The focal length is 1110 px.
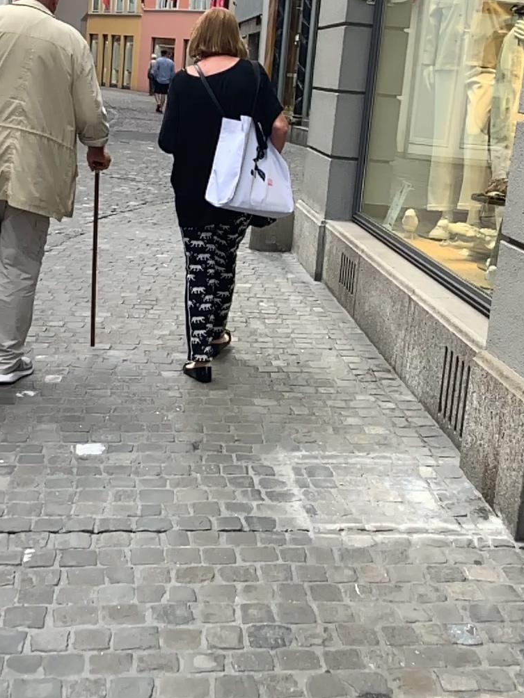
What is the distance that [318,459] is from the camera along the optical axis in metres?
3.87

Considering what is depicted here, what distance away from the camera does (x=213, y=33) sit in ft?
14.6

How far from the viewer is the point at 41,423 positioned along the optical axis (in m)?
4.06

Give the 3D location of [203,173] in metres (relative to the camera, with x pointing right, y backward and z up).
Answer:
(-0.24, -4.45, 0.71)

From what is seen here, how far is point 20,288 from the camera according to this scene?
4.50m

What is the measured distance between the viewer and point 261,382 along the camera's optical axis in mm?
4709

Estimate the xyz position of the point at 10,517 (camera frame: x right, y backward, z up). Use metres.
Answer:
(-0.73, -3.27, -0.49)

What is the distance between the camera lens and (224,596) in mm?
2911

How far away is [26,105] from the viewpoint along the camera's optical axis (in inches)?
165

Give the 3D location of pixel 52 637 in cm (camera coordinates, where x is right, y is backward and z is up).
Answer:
(-49, -266, -67)

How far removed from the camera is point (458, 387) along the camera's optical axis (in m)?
4.05

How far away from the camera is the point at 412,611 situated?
9.48 feet
